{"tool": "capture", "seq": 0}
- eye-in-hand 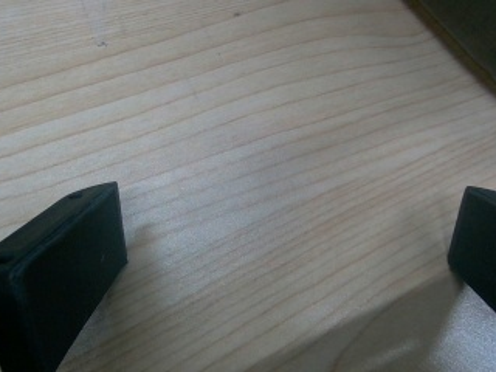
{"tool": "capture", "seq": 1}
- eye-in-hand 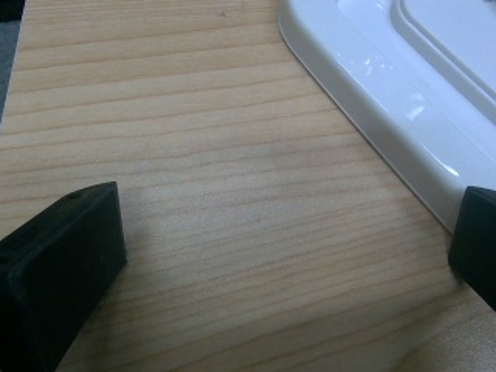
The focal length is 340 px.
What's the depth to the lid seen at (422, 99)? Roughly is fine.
~113 mm.
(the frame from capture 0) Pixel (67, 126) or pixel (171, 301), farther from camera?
Pixel (67, 126).
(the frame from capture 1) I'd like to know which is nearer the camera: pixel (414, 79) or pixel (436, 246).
Pixel (436, 246).
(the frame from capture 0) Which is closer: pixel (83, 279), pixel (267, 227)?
Pixel (83, 279).
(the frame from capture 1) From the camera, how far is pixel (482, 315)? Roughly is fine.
~93 mm.
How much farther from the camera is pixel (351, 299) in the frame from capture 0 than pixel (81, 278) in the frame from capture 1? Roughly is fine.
24 mm.
